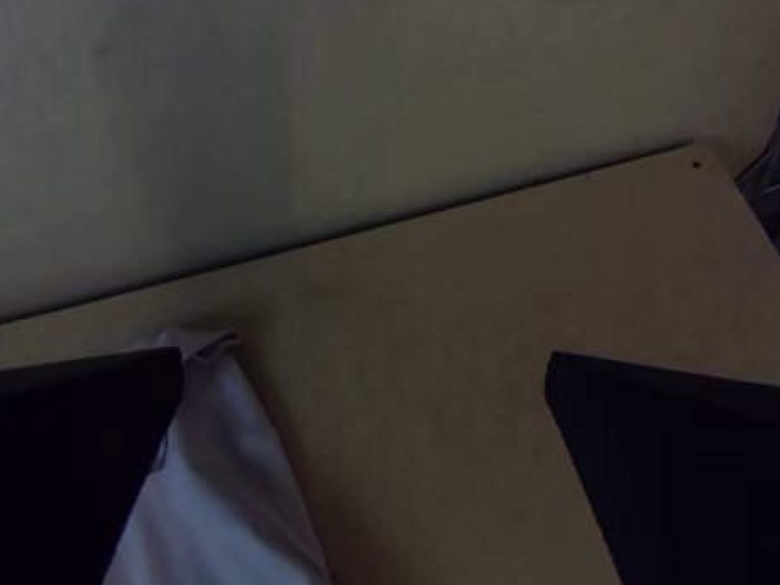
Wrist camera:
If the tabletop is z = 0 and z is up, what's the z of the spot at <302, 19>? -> 16.1 centimetres.
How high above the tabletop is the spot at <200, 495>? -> 2.5 centimetres.
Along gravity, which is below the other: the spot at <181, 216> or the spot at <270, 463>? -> The spot at <270, 463>.
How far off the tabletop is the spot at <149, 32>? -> 18.1 centimetres.
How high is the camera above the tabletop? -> 32.4 centimetres.
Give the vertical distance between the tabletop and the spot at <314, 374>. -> 0.0 centimetres.
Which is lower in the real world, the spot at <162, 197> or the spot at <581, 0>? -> The spot at <162, 197>.
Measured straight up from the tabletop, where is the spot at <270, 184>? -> 5.0 centimetres.
